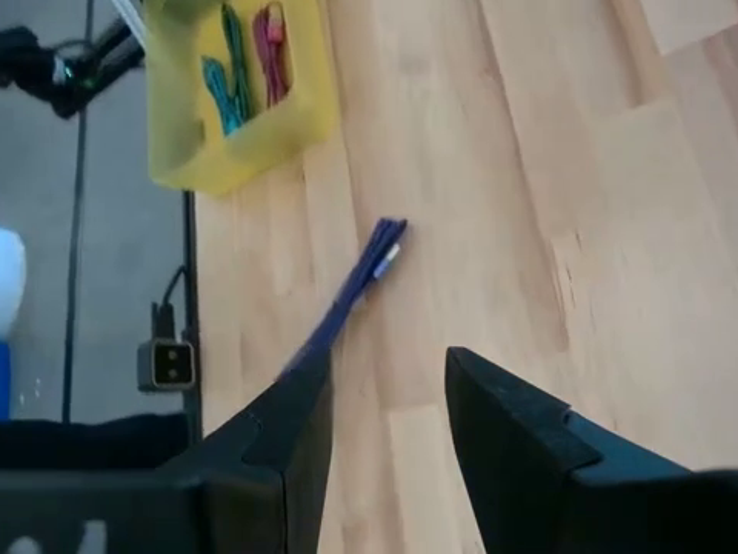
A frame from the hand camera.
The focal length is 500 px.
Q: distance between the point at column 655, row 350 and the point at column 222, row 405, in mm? 352 millimetres
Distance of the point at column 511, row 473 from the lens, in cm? 7.5 centimetres
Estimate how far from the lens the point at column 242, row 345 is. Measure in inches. 18.0 inches
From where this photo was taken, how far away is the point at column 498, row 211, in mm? 352 millimetres
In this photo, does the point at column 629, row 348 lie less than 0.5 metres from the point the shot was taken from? Yes
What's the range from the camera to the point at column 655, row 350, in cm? 28.8 centimetres
